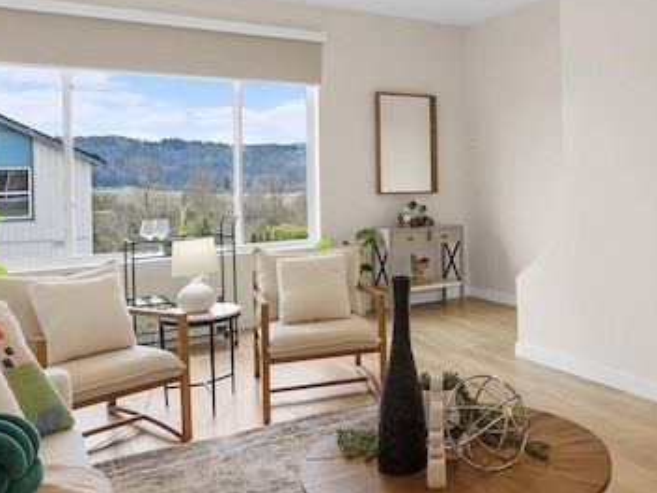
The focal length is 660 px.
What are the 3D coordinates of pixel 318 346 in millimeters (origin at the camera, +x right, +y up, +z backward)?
(-47, -537, -3613)

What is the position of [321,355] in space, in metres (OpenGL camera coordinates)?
(-0.03, -0.59, -3.63)

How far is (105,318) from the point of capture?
3259 mm

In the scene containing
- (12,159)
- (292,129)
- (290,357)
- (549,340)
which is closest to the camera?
(290,357)

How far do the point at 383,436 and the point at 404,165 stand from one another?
478cm

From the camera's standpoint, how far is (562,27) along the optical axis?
4.03 meters

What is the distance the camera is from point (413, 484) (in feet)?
5.80

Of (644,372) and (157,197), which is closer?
(644,372)

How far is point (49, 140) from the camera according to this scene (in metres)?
5.20

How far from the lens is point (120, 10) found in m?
5.08

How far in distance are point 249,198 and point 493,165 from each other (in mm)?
2408

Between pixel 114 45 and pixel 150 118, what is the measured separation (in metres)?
0.64

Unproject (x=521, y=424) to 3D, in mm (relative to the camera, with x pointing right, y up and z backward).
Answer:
(621, -571, -2084)

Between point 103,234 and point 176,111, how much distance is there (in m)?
1.16

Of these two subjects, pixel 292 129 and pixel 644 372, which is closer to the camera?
pixel 644 372

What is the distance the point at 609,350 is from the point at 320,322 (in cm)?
173

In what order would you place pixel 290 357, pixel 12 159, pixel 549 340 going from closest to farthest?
pixel 290 357 → pixel 549 340 → pixel 12 159

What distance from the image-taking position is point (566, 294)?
4.14 meters

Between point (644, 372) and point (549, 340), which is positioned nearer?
point (644, 372)

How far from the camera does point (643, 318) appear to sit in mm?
3605

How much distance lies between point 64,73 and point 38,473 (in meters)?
4.16

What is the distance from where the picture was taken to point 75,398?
293 cm

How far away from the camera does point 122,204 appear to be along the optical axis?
548cm
